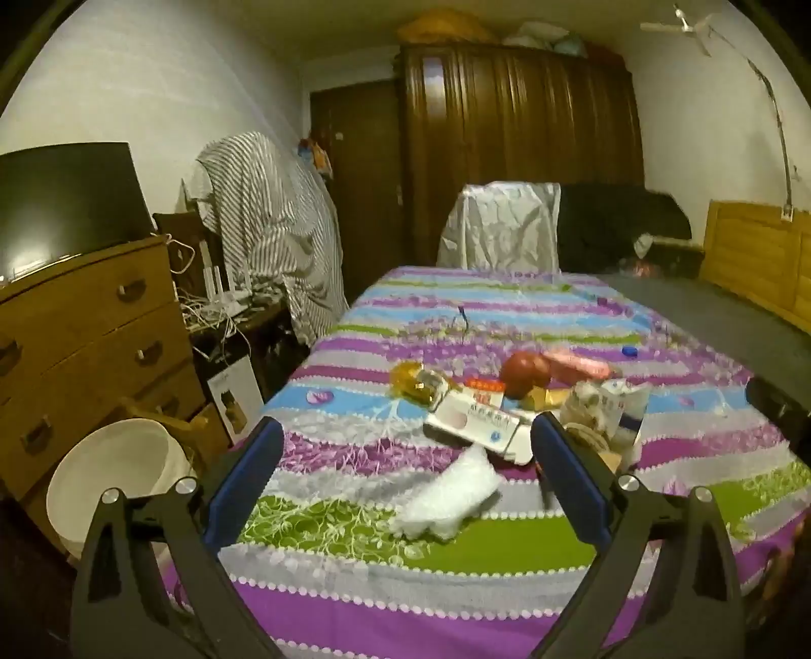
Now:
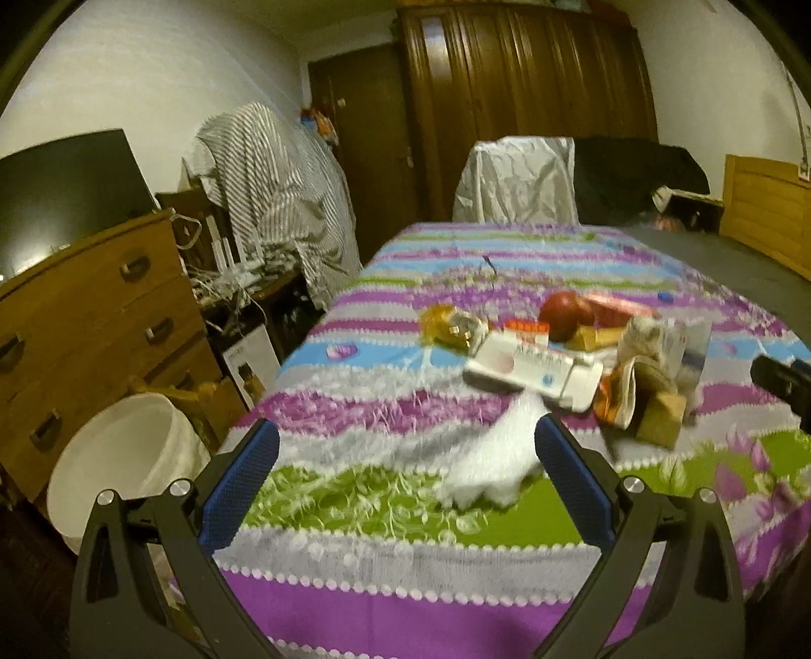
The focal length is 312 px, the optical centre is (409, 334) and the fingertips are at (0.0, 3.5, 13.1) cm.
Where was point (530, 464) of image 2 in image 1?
[470, 507]
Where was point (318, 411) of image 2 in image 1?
[297, 451]
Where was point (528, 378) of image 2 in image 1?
[478, 434]
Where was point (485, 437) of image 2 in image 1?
[434, 483]
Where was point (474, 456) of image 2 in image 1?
[423, 497]
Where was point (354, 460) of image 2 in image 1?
[325, 495]
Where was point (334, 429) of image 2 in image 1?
[310, 467]
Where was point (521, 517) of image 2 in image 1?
[457, 549]
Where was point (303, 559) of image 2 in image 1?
[281, 571]
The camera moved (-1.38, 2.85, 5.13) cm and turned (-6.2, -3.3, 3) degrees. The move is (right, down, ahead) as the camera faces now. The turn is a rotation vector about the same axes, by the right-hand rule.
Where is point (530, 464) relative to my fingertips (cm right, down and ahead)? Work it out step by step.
In image 1: (470, 507)
Lens distortion: too large to triangulate
Estimated depth ~ 19.7 cm
Right of the camera ~ 8.7 cm
Down from the camera ~ 9.3 cm
Offset = (right, down, depth) - fingertips = (8.7, 9.3, 19.7) - (0.0, 3.5, 13.1) = (8.7, 5.8, 6.6) cm
Is that point where the fingertips would close? no
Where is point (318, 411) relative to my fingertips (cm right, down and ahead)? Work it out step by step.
In image 1: (297, 451)
Lens distortion: too large to triangulate
Estimated depth ~ 29.7 cm
Right of the camera ~ -9.1 cm
Down from the camera ~ 7.7 cm
Offset = (right, down, depth) - fingertips = (-9.1, 7.7, 29.7) - (0.0, 3.5, 13.1) = (-9.1, 4.2, 16.6) cm
Is that point where the fingertips would close? no
